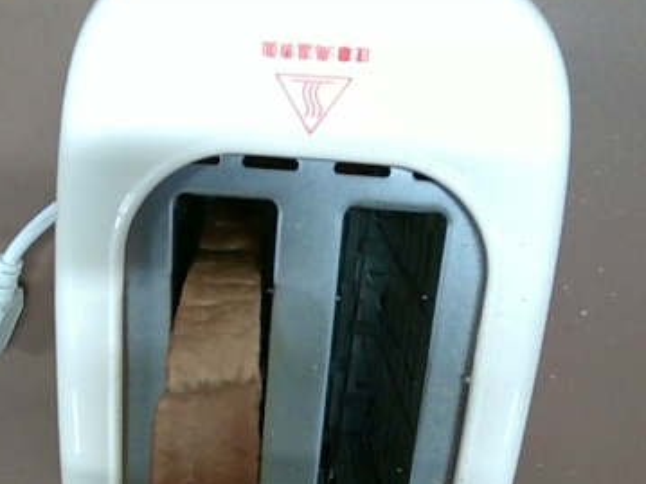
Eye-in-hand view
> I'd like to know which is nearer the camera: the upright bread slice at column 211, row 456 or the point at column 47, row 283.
upright bread slice at column 211, row 456
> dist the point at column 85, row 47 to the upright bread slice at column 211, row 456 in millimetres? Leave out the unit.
98
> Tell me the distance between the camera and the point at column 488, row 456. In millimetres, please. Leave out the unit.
184
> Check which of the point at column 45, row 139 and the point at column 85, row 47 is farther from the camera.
point at column 45, row 139
